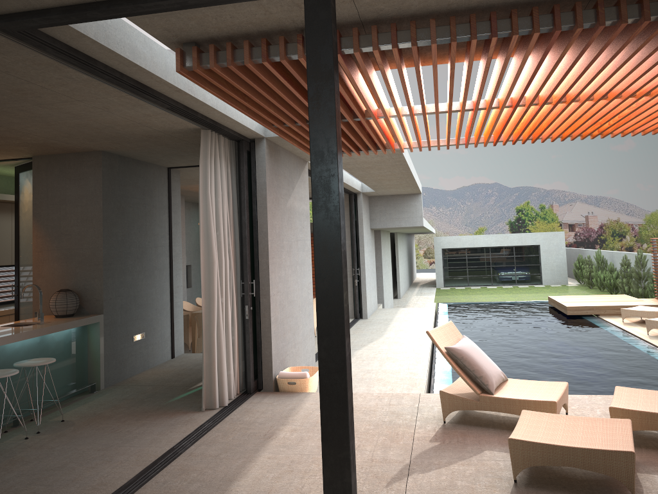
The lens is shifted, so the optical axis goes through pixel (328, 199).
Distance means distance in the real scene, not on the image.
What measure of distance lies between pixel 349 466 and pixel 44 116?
4.43 meters

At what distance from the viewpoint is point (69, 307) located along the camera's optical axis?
683 centimetres

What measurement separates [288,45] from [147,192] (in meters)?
5.45

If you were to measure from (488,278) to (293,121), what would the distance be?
27363mm

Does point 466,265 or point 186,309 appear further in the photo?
point 466,265

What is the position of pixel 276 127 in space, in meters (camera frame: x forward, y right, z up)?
(5.46, -0.50, 0.69)

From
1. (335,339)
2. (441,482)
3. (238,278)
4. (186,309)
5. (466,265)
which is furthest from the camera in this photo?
(466,265)

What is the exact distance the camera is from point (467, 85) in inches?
162

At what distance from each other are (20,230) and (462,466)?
668 cm

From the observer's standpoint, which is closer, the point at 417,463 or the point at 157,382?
the point at 417,463

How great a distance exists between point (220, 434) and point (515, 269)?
27620 millimetres

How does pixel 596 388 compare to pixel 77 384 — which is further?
pixel 596 388

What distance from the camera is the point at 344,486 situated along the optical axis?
2.37m

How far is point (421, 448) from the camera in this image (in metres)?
4.58

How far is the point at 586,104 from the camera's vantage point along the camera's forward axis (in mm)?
5102

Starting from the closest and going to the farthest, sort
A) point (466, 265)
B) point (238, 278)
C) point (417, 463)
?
1. point (417, 463)
2. point (238, 278)
3. point (466, 265)

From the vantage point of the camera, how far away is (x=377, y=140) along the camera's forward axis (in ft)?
20.4

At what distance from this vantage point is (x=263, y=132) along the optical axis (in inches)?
265

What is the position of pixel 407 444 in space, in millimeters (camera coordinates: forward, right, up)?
(4679, 643, -2021)

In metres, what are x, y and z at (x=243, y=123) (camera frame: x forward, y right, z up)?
(6.03, -0.91, 0.81)

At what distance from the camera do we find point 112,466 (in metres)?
4.42

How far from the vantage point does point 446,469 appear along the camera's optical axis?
4139 mm

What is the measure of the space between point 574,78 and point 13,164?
738 centimetres
